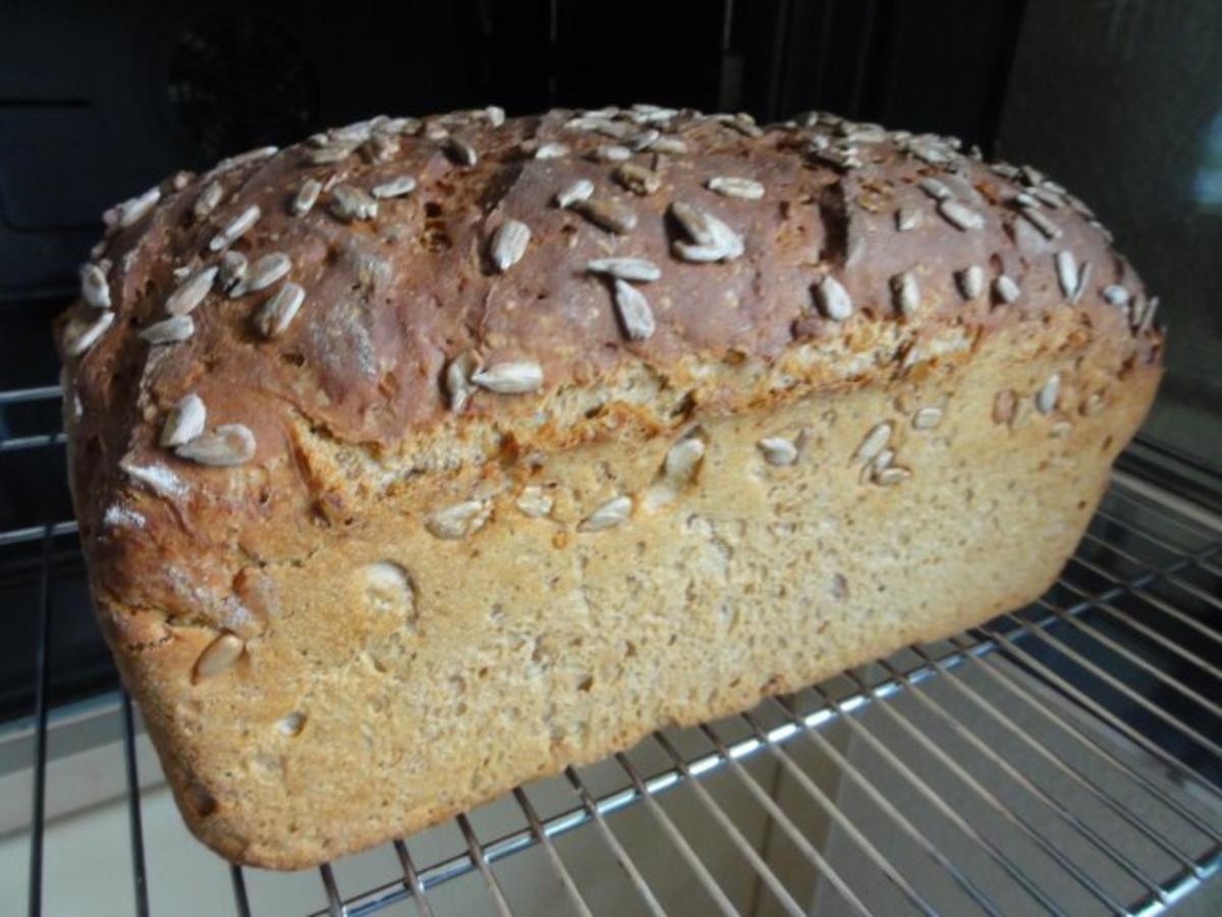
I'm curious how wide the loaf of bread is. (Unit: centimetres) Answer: The loaf of bread has a width of 11.4 centimetres.
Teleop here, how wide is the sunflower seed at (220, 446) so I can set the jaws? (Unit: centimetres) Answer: Measured across, the sunflower seed at (220, 446) comes to 0.6 centimetres.
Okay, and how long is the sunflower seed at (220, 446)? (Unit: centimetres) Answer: The estimated length of the sunflower seed at (220, 446) is 1.2 centimetres.
